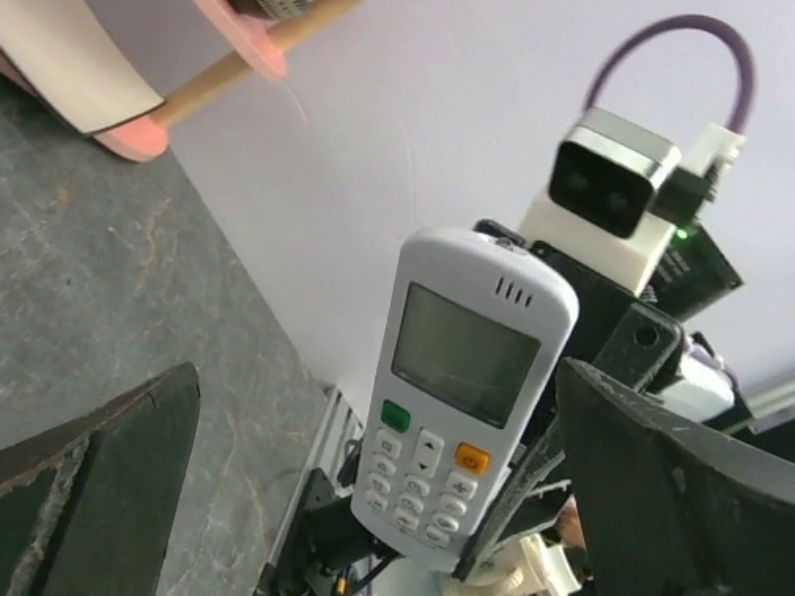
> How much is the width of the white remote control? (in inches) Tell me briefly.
roughly 1.7 inches
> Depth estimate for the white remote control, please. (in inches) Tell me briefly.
About 6.1 inches.
